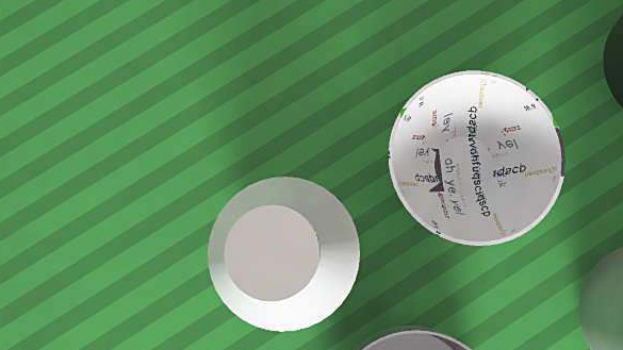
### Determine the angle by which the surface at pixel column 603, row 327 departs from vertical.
2 degrees

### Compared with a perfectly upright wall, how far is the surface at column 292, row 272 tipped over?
90 degrees

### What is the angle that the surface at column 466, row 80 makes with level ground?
66 degrees

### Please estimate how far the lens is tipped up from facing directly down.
7 degrees

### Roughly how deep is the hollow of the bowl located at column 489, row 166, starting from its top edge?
36 mm

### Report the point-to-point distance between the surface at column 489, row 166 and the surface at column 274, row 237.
182 mm

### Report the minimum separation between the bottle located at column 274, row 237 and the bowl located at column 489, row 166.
27 mm

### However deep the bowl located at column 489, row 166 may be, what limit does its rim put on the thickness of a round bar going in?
81 mm

